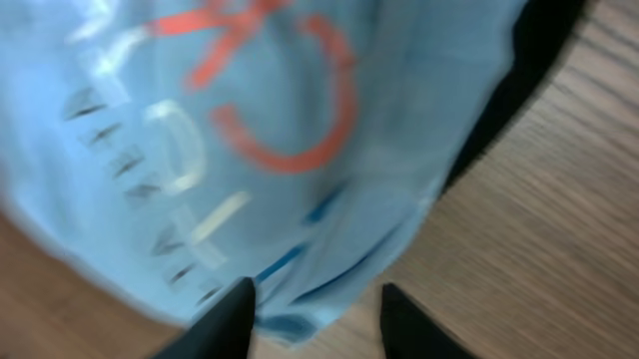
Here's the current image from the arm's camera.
Query: Depth of the point at 443,15 from the viewer?
A) 3 centimetres
B) 2 centimetres
C) 6 centimetres
D) 11 centimetres
Result: D)
Query: I'd like the distance from the camera to the point at 149,323.
A) 87 centimetres
B) 44 centimetres
C) 22 centimetres
D) 174 centimetres
Result: C)
Query: Which is closer to the camera if you compare the point at 238,59 and the point at 410,320?
A) the point at 410,320
B) the point at 238,59
Result: A)
Query: What's the camera depth reading for the point at 415,91?
A) 4 centimetres
B) 19 centimetres
C) 7 centimetres
D) 12 centimetres
Result: D)
Query: In terms of distance to the camera, which is greater: the point at 428,190 or the point at 41,317?
A) the point at 41,317
B) the point at 428,190
Result: A)
